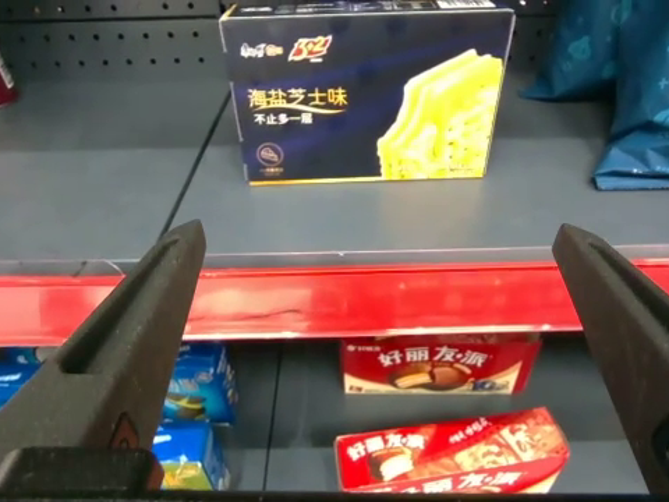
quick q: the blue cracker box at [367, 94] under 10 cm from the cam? No
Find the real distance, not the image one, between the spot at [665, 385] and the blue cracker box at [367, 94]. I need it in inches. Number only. 10.2
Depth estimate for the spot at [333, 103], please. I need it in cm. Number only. 30.3
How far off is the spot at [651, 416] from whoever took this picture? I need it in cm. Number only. 8.1
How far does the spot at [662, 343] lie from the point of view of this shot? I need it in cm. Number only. 8.0
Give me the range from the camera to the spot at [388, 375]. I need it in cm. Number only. 63.4
